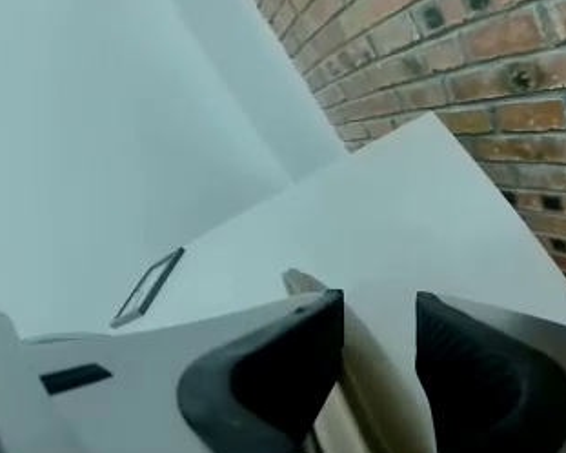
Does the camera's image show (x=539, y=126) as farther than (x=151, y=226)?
No

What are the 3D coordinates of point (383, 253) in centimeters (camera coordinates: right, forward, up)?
(9.1, 25.0, -2.8)

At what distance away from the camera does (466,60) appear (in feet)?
0.891

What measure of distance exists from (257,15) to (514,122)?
73.6cm

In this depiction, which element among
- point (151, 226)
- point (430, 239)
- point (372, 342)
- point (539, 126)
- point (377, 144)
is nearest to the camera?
point (372, 342)

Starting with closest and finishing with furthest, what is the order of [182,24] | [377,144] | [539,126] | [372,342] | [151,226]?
[372,342], [539,126], [377,144], [182,24], [151,226]

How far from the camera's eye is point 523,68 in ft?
0.684

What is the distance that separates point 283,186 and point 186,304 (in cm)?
47.3

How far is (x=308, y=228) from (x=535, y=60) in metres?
0.372

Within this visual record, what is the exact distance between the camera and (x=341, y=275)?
0.271m

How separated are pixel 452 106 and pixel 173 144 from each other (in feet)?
2.337

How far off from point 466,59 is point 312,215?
0.325 metres

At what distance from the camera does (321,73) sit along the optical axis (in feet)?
2.063

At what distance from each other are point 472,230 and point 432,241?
0.037 m

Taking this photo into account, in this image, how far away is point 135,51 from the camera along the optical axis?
26.39 inches

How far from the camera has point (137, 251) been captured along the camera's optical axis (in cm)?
85.6

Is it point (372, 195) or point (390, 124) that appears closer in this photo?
point (372, 195)

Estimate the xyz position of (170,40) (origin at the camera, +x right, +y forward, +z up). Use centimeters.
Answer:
(-34.6, 66.8, 48.0)

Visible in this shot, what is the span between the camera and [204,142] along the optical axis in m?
0.775

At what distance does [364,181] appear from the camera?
1.250 feet

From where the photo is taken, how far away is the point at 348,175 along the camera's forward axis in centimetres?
43.0

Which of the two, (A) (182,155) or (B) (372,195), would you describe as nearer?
(B) (372,195)

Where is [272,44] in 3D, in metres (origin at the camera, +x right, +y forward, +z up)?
(-0.061, 0.699, 0.512)
